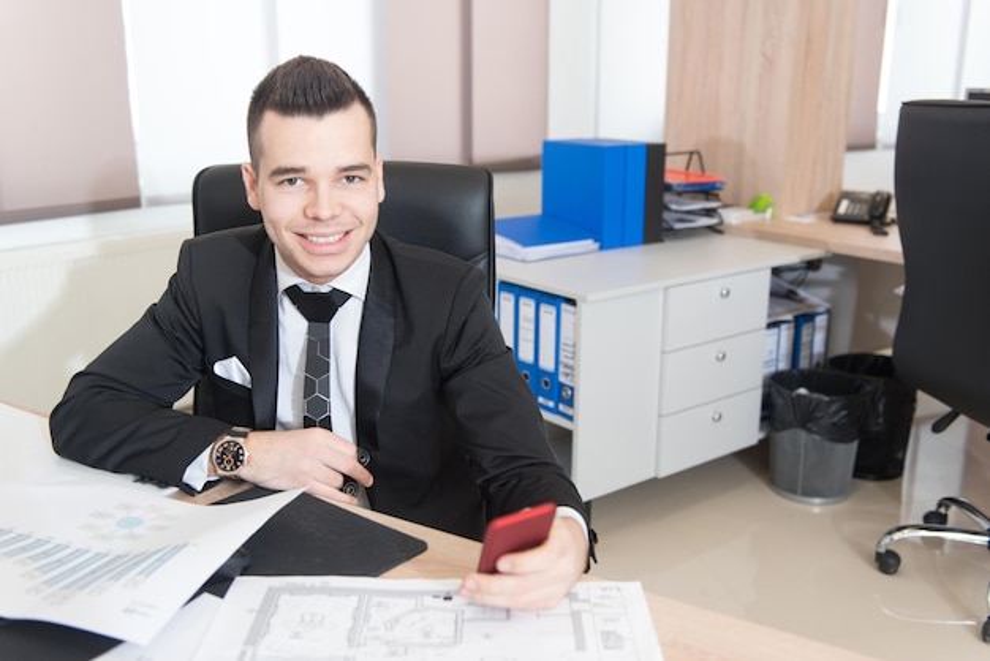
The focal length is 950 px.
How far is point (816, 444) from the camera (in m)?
2.78
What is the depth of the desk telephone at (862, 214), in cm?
305.1
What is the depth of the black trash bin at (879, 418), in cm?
292.6
